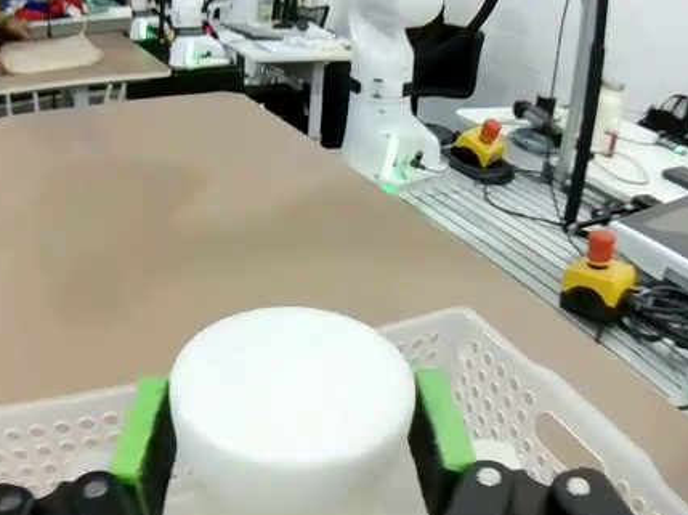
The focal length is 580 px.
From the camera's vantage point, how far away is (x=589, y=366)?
407mm

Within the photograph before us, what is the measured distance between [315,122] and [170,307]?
73.56 inches

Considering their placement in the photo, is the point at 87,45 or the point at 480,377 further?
the point at 87,45

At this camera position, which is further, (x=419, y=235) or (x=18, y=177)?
(x=18, y=177)

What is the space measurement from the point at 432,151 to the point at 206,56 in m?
1.195

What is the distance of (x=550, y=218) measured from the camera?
992mm

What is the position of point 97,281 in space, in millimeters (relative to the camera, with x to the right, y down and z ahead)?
(-204, 21, 452)

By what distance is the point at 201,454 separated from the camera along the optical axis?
10.4 cm

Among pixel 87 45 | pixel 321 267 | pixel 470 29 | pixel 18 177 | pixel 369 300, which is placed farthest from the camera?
pixel 87 45

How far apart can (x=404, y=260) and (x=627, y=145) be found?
1048 millimetres

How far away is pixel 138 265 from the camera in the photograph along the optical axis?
481mm

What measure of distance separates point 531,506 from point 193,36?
6.611 ft

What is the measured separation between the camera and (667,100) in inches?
92.90

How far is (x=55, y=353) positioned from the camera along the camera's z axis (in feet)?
1.198

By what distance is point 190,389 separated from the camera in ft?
0.377

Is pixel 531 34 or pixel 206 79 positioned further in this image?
pixel 531 34

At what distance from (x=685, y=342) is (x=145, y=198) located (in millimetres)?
668

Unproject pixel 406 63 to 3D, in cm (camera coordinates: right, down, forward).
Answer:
(11.3, -33.8, 97.5)

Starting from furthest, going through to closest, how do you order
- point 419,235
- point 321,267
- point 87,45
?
point 87,45 → point 419,235 → point 321,267

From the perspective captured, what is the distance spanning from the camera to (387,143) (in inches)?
39.68

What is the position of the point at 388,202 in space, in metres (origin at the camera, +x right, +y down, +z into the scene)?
(0.050, -0.061, 0.645)

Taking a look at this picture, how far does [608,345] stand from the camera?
67.1 cm

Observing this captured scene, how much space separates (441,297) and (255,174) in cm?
31.8
